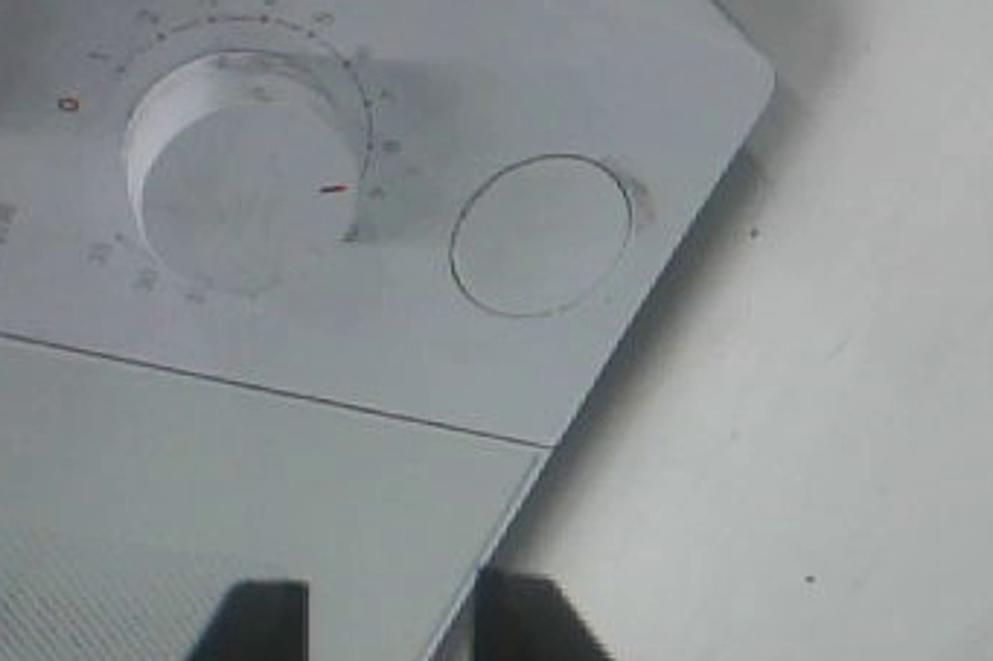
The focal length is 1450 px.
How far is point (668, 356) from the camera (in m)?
0.308
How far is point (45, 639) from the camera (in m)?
0.305
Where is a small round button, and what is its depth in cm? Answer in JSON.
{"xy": [546, 231], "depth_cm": 27.4}
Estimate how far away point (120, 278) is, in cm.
25.8
